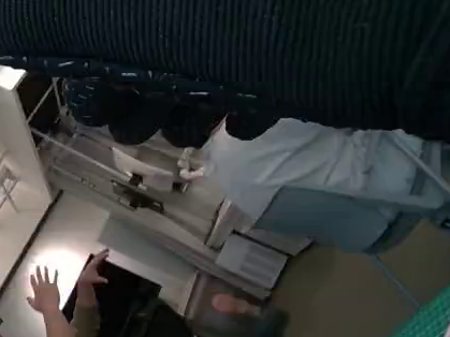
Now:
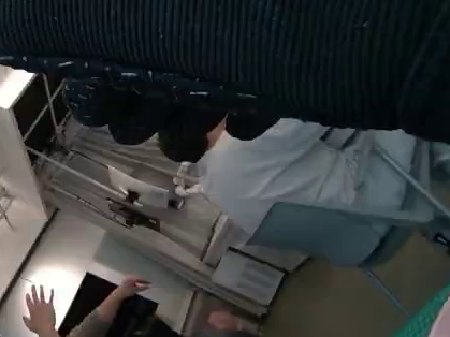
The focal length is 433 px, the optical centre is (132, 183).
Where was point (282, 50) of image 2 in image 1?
on the gripper
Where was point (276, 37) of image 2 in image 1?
on the gripper
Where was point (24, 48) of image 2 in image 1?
on the gripper
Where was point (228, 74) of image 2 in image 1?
on the gripper
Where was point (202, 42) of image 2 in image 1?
on the gripper
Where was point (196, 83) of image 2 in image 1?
on the gripper
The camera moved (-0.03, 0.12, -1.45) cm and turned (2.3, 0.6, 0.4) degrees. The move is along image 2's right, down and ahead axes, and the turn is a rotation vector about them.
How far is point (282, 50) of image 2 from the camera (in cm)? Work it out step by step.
Same point in image 1: it moves with the camera, so can't triangulate
Depth ≈ 6.8 cm
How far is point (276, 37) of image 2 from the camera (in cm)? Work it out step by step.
Same point in image 1: it moves with the camera, so can't triangulate
Depth ≈ 6.8 cm
